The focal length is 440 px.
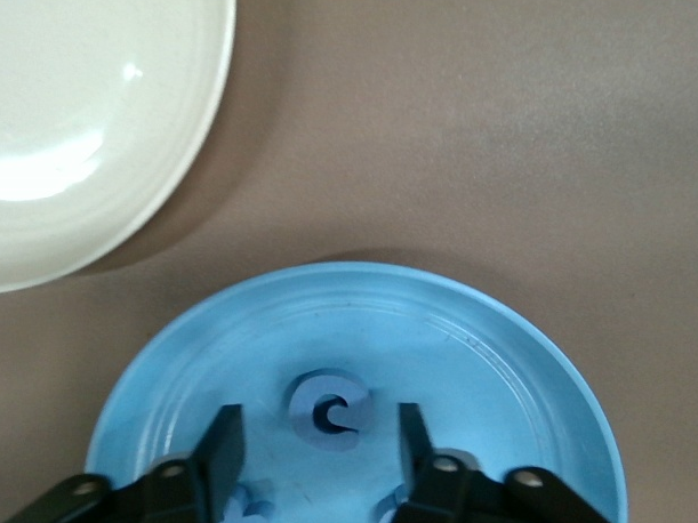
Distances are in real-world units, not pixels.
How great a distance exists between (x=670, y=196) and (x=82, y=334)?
24.3 cm

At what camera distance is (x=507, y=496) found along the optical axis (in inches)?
3.99

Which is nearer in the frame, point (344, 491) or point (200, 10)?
point (200, 10)

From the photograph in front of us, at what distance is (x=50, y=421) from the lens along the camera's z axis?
191 millimetres

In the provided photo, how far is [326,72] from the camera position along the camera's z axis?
16.7 cm

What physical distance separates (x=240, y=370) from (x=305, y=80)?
4.57 inches

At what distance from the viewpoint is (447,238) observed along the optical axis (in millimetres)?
174

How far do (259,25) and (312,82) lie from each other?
0.094ft

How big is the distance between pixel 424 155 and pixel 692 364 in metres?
0.139

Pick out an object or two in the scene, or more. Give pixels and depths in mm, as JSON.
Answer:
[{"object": "cream plate", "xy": [83, 125], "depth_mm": 167}]

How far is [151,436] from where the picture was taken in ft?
0.575

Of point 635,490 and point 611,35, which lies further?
point 635,490

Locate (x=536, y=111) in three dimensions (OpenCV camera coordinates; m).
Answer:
(0.071, -0.057, 0.166)

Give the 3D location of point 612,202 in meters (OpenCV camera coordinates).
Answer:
(0.102, -0.023, 0.170)

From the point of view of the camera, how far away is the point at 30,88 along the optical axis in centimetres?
16.6

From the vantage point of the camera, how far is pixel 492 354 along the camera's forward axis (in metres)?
0.168

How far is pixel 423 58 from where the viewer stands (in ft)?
0.541
